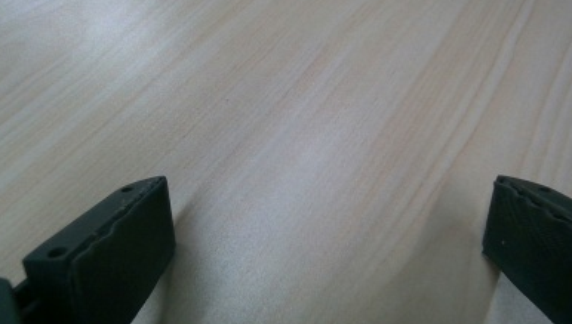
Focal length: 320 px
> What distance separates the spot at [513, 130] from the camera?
Looks like 11.5 cm.
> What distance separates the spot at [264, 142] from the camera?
Looks like 11.5 cm.
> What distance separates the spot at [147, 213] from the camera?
Looks like 7.8 cm.
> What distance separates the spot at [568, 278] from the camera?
Looks like 5.8 cm.
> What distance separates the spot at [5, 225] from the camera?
Looks like 10.4 cm.
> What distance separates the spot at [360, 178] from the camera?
Looks like 10.8 cm.
